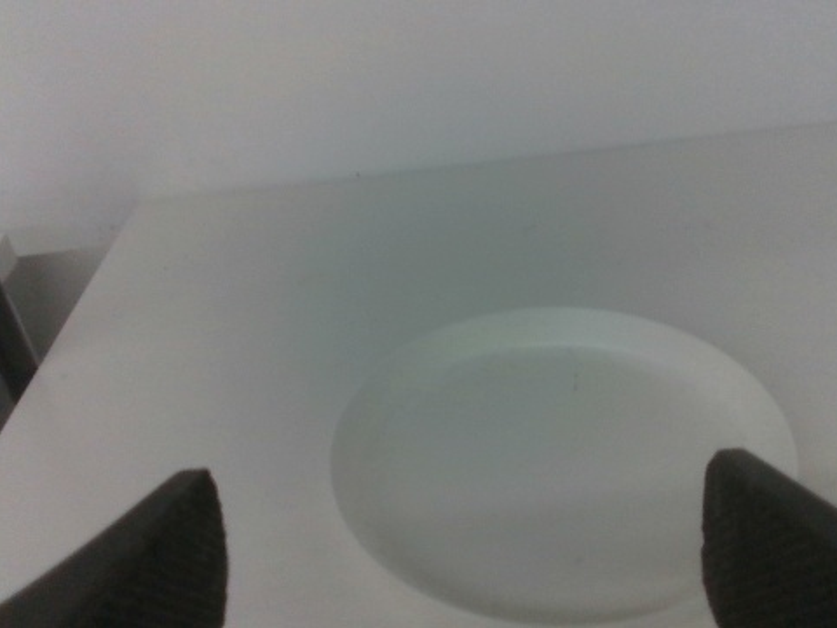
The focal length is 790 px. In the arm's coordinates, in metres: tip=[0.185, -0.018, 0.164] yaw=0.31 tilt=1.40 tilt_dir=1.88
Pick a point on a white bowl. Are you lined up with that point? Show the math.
White bowl: pixel (459, 475)
Spot straight below the gripper: below the image
Gap right in the image ~ -0.003 m
Gap up in the image ~ 0.168 m
Image right, in the arm's axes = (cos(yaw), sin(yaw)) = (cos(0.31), sin(0.31)) = (0.952, 0.305)
Image up, in the arm's axes = (-sin(yaw), cos(yaw)) = (-0.305, 0.952)
Move = gap right * image right + gap up * image up = -0.003 * (0.952, 0.305) + 0.168 * (-0.305, 0.952) = (-0.054, 0.159) m
New position = tip + move = (0.185, -0.018) + (-0.054, 0.159) = (0.131, 0.141) m
Length of the move = sqrt((-0.054)**2 + 0.159**2) = 0.168 m
Lined up (within 0.02 m)? 0.168 >= 0.02, so no
